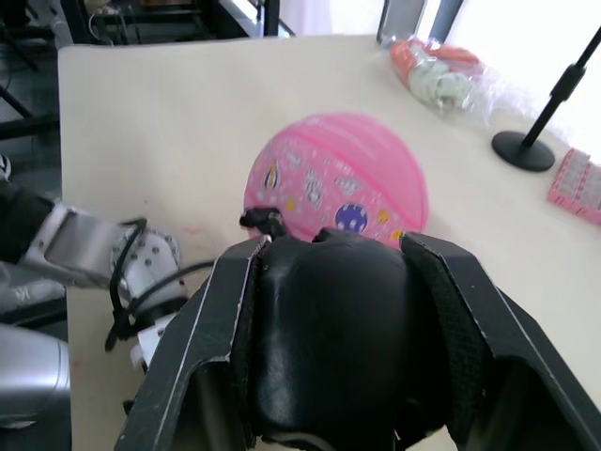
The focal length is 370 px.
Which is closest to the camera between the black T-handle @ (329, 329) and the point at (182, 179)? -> The black T-handle @ (329, 329)
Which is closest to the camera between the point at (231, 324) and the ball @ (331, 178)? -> The point at (231, 324)
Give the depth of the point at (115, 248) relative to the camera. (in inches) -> 12.0 inches
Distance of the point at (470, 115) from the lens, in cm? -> 63.7 centimeters
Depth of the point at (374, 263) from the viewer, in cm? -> 7.8 centimeters
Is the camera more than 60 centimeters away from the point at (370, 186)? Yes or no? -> No
